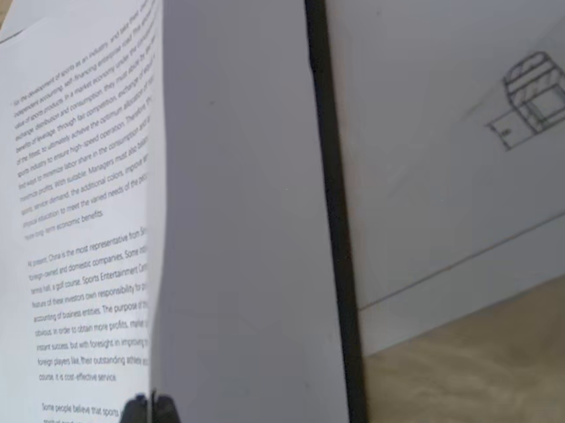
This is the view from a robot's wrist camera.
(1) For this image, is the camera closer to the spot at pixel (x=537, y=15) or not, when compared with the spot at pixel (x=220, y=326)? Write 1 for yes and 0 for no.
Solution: 1
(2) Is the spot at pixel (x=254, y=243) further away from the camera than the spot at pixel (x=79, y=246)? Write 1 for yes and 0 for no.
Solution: 0
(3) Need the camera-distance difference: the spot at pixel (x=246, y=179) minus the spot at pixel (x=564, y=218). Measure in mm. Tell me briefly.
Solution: The spot at pixel (x=246, y=179) is 26 mm farther back.
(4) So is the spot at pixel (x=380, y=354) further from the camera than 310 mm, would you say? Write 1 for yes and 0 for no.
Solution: 0
